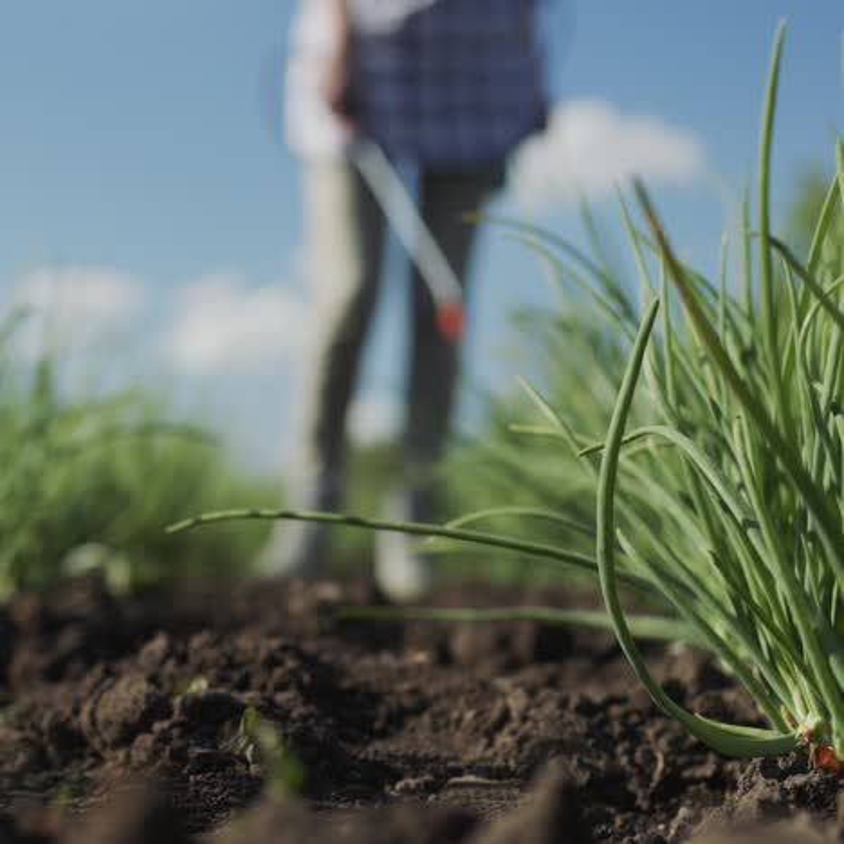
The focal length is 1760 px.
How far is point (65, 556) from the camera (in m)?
2.742
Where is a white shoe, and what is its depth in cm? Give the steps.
Pixel: (401, 561)
Edges: (388, 502), (410, 603)
Apparent size = √((410 - 388)² + (603 - 502)²) = 103 px
True size ≈ 19.0 cm
Distance from the camera = focal length × true size / apparent size = 1760 × 19.0 / 103 = 324.7 cm
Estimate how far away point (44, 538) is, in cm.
267.1
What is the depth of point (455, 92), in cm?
317.6
